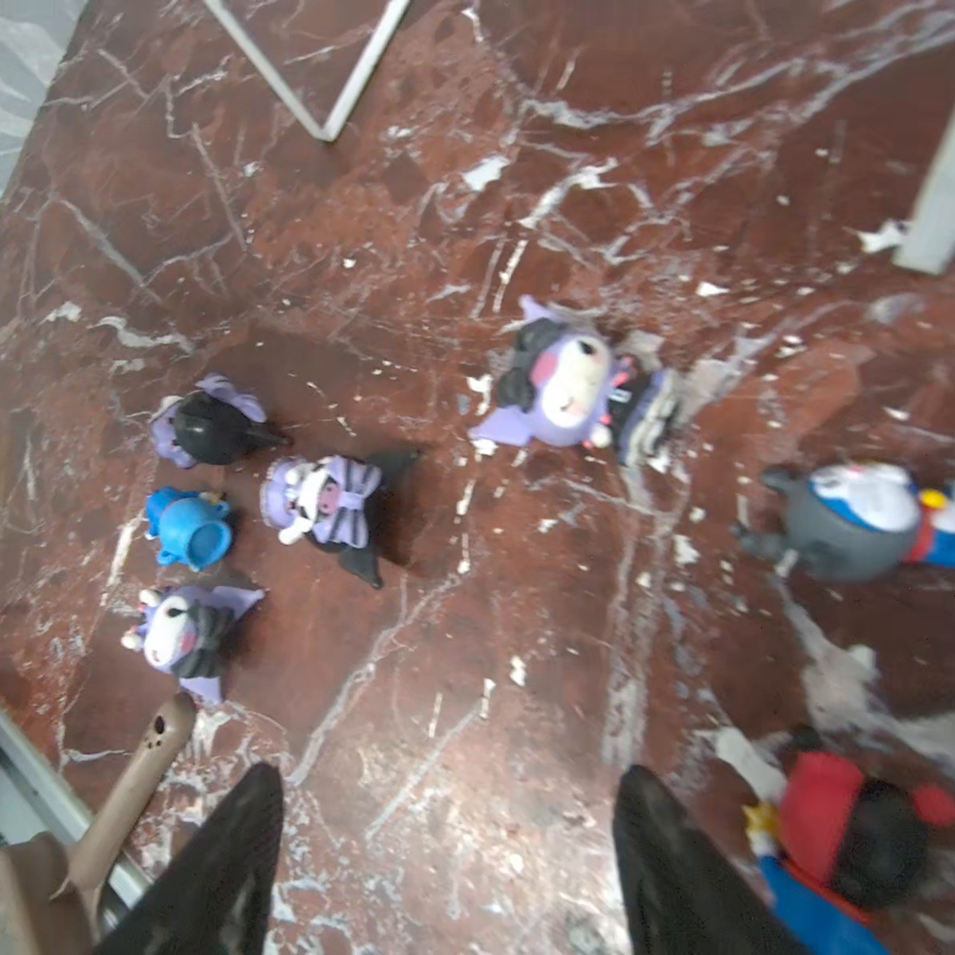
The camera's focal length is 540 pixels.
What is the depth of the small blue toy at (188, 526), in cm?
24.0
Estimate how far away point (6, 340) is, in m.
0.445
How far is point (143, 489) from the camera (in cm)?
31.2
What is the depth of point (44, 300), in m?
0.430
